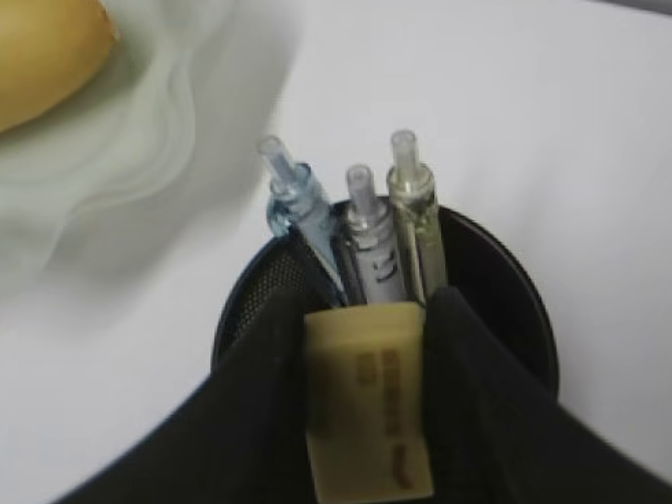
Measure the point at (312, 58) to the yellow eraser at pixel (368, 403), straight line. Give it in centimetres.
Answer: 21.6
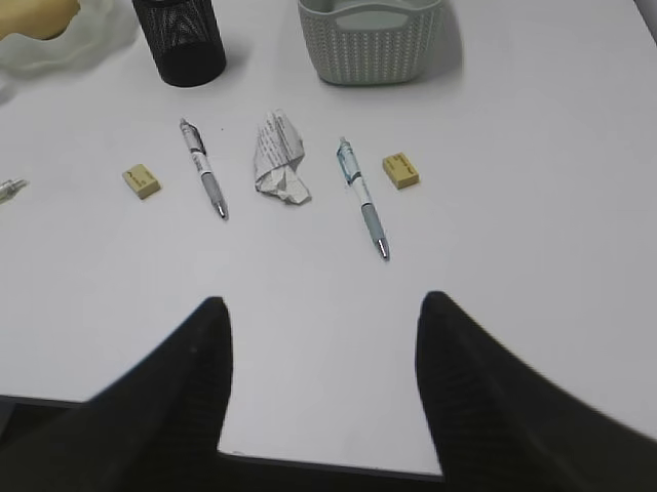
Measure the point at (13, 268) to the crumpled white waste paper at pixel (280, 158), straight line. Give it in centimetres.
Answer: 24.1
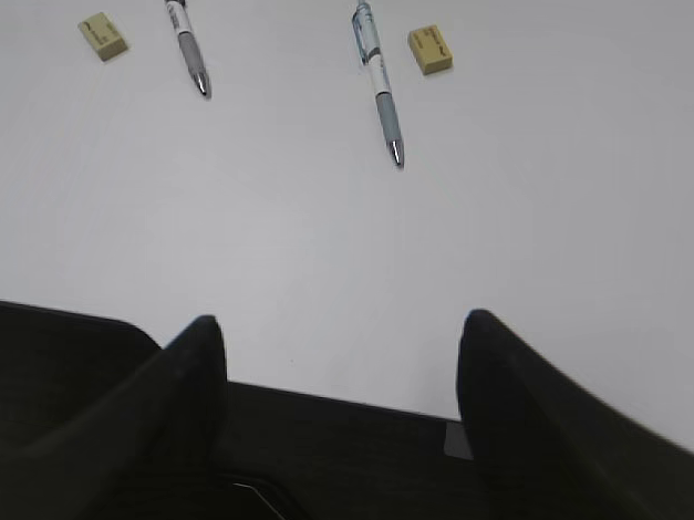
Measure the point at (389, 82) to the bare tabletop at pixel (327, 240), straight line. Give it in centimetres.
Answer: 12.7
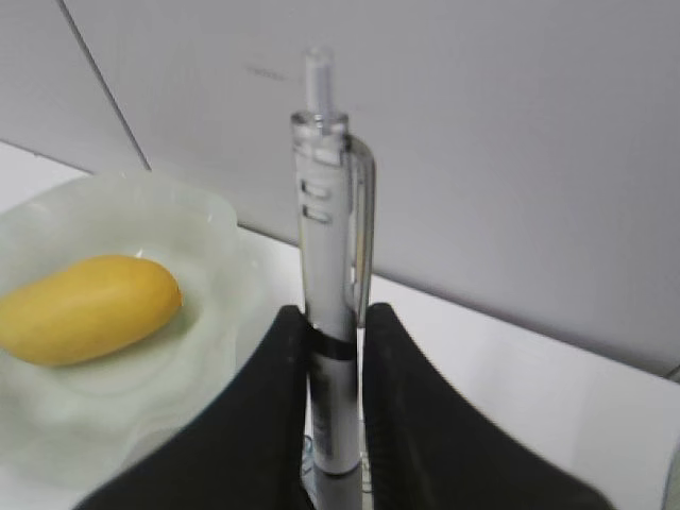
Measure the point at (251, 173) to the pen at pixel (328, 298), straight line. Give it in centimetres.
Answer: 25.7
